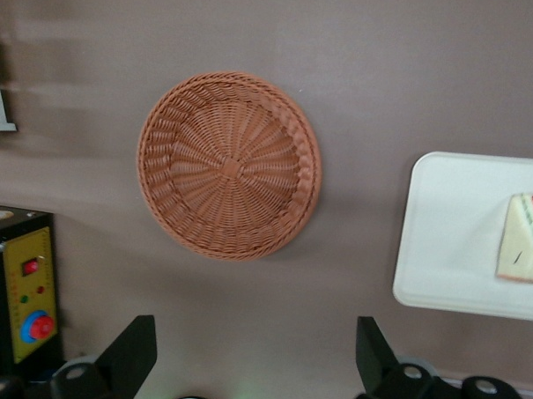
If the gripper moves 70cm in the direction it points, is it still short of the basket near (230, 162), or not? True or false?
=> false
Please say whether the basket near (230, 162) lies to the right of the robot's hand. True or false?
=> false
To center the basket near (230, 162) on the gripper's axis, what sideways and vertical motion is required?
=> 7.5cm to the left, 6.5cm up
